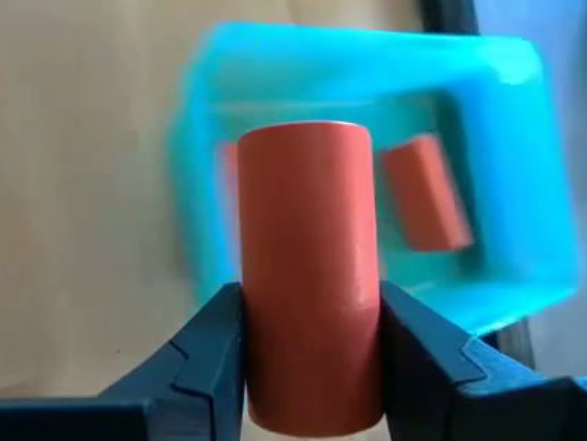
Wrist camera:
> Where along the depth axis is the spot at (321, 423), counting from the camera? No need to be exact.
about 83 mm
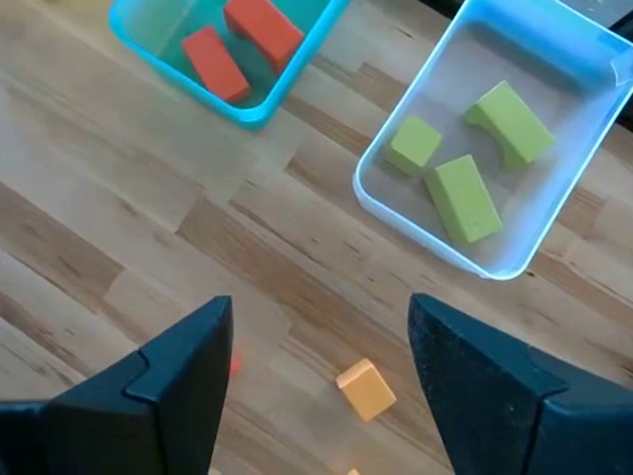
> Where along the depth axis is the spot at (570, 380), counting from the camera? No need to be exact.
about 66 mm
